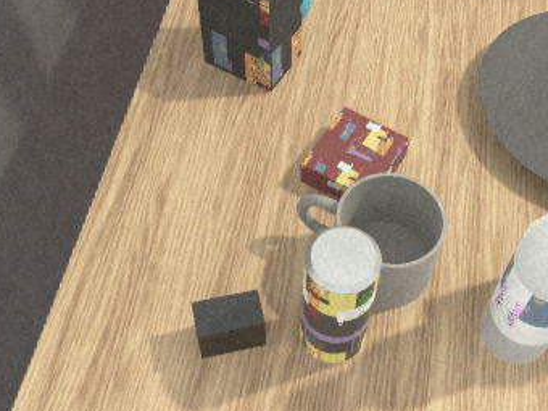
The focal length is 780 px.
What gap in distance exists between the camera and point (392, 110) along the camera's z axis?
768 millimetres

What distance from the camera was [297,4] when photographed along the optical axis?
73.5 centimetres

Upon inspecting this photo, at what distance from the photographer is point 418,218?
26.11 inches

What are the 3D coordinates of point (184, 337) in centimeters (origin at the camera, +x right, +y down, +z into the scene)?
(-7.1, 10.6, 64.1)

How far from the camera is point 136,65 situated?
1.549m

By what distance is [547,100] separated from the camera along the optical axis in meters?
0.770

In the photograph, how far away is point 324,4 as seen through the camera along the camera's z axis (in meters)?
0.847

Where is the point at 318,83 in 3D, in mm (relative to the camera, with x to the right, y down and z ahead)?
(45, -124, 787)

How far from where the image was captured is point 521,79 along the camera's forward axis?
781 mm

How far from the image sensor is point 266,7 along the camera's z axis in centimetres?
68.4

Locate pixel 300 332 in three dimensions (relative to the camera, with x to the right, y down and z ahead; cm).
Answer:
(2.2, 10.3, 63.2)

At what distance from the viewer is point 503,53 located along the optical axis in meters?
0.784
